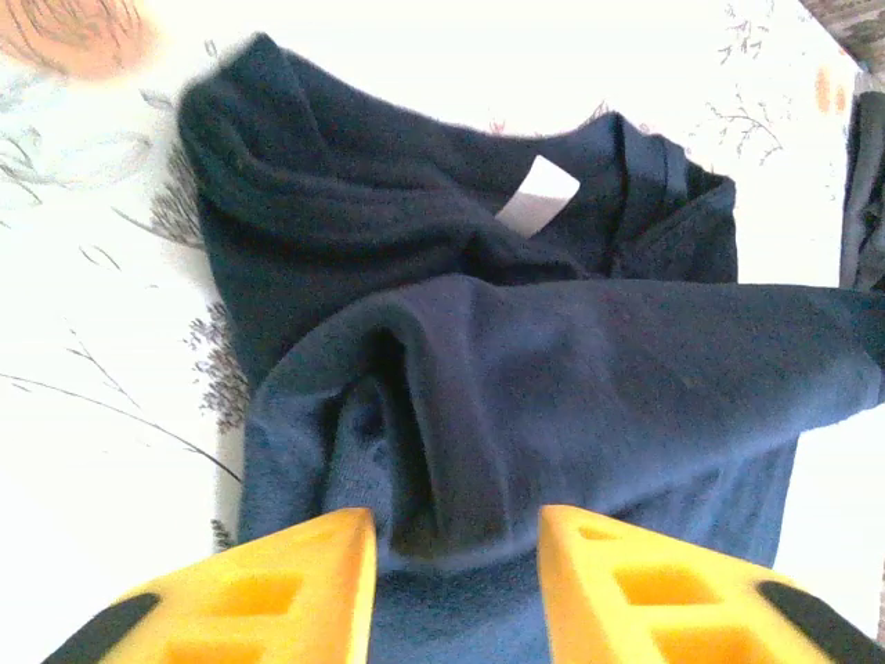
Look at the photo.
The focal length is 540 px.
The lateral move that lines the hand up with the white label is 36 millimetres right.
